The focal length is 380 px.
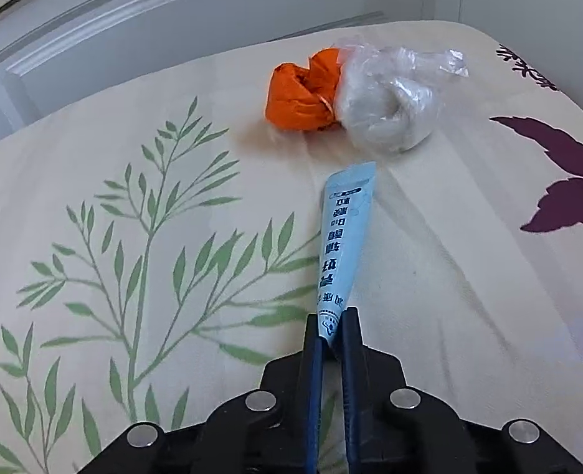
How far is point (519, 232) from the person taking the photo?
5.37 inches

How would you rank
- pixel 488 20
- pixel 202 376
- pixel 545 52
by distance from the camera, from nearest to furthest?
pixel 202 376
pixel 545 52
pixel 488 20

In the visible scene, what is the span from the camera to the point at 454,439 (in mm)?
61

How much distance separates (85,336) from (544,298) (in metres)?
0.183

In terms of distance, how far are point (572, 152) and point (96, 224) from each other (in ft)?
0.837

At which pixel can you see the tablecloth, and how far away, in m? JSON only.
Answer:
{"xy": [77, 249], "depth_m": 0.174}

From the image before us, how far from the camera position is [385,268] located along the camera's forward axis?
0.139 meters

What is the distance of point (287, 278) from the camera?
0.471 ft

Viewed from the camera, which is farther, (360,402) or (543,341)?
(543,341)

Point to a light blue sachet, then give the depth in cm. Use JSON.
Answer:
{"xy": [345, 243], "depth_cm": 13.3}

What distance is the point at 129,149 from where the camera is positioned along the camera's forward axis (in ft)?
0.726

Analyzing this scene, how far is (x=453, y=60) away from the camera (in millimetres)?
157

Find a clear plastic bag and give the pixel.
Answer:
(388, 106)

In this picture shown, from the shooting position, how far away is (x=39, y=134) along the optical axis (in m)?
0.273

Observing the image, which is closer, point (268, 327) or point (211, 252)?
point (268, 327)

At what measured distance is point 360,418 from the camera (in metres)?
0.073

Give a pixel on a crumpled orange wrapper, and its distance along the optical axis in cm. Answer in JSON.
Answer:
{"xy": [301, 96], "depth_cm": 17.4}

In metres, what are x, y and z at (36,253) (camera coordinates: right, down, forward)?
(-0.143, 0.009, 0.179)

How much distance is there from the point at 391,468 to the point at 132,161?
20.9cm

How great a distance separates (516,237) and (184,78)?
0.838 feet

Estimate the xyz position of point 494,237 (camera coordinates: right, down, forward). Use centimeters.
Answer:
(8.1, 0.0, 13.7)
